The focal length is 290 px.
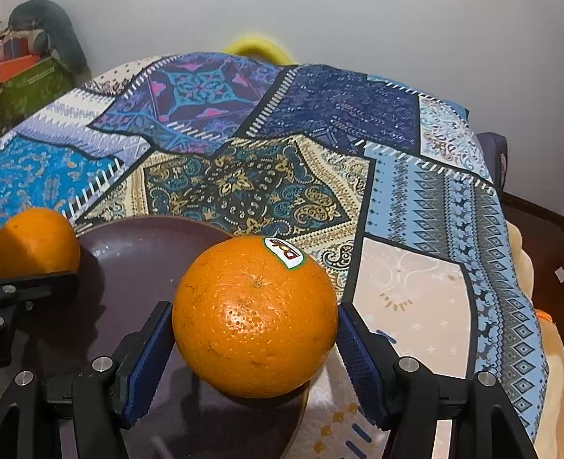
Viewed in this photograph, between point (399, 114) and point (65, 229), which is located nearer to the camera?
point (65, 229)

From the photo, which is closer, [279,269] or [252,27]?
[279,269]

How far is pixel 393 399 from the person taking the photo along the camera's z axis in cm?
6.5

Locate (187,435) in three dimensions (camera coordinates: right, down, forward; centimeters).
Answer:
(-4.4, 10.1, 10.9)

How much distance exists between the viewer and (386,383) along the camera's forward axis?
2.72 inches

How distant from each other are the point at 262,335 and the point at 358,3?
1.186 metres

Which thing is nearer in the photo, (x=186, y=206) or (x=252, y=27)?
(x=186, y=206)

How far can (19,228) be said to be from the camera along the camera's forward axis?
0.359 feet

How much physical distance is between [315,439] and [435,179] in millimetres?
275

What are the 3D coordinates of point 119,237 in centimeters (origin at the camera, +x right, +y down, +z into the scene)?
(-11.2, 0.5, 17.6)

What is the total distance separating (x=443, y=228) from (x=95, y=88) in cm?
50.0

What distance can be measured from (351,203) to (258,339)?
0.598 feet

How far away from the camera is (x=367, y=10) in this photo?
823 millimetres

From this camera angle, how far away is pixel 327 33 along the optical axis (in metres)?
0.924

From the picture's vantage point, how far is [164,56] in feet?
1.327

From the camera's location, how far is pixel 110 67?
3.513 feet

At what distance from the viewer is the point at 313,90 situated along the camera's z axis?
38.5 centimetres

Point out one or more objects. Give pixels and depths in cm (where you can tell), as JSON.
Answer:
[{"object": "green bag", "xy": [20, 87]}, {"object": "sticker", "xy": [285, 254], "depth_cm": 10.8}]
